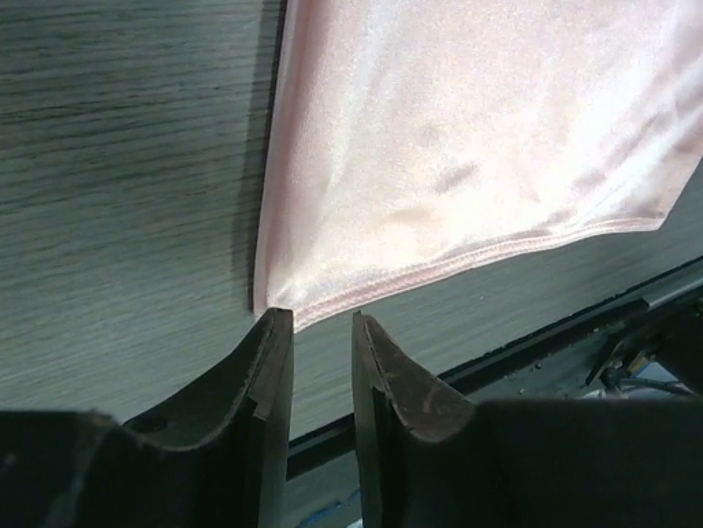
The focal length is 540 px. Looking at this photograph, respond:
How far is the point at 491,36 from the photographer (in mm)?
162

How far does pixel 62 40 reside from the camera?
102mm

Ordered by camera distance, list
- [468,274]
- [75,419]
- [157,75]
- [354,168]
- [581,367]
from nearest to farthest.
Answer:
[75,419] < [157,75] < [354,168] < [468,274] < [581,367]

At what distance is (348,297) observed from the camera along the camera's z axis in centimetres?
20.4

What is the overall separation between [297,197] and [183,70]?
2.05 inches

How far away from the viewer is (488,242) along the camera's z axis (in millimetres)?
235

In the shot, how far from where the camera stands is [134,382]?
0.576 feet

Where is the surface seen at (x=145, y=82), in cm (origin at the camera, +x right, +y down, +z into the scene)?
(-4.6, -4.0, 11.6)

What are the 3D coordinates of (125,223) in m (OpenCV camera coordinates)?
(-0.058, -0.010, 0.136)

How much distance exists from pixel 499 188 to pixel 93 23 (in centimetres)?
15.7

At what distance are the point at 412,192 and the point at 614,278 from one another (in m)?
0.236

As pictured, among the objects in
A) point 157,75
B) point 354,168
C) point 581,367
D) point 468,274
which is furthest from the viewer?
point 581,367

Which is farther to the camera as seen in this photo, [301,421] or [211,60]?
[301,421]

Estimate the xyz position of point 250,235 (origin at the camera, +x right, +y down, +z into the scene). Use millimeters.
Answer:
(-31, -9, 163)

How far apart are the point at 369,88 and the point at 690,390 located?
457 millimetres

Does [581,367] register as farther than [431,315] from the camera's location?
Yes

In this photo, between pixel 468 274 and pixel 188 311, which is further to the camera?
pixel 468 274

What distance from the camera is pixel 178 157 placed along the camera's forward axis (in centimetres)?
13.2

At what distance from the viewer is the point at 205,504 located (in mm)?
53

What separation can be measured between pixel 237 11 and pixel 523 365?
0.322m

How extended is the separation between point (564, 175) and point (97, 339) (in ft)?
0.641

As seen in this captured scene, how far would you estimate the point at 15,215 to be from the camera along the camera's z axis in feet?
0.391

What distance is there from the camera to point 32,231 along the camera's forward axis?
12.4 cm
